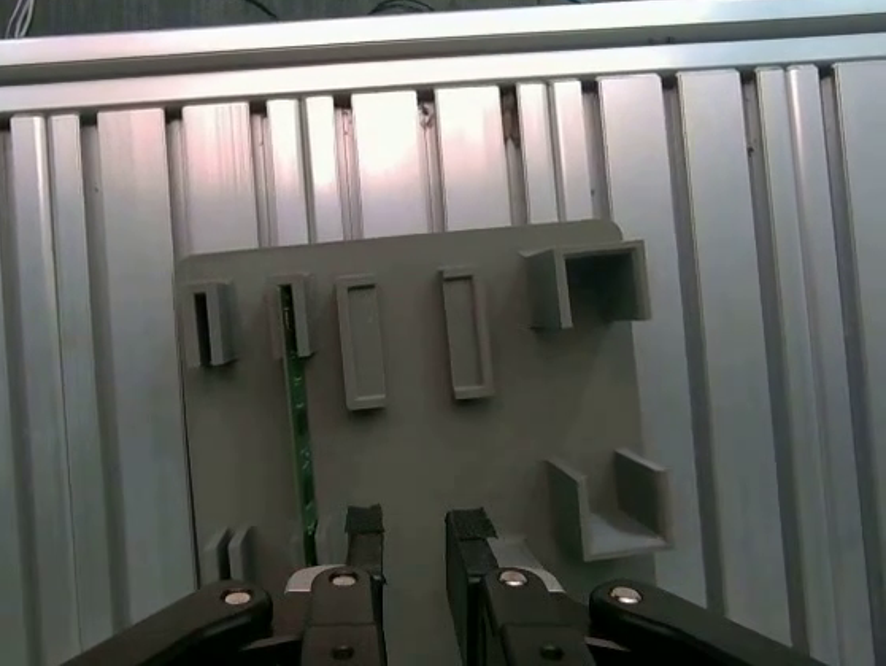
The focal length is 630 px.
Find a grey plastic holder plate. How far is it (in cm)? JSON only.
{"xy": [443, 402], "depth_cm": 28.6}
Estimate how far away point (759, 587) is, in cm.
29.7
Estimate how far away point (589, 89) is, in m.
0.306
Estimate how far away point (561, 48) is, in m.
0.306
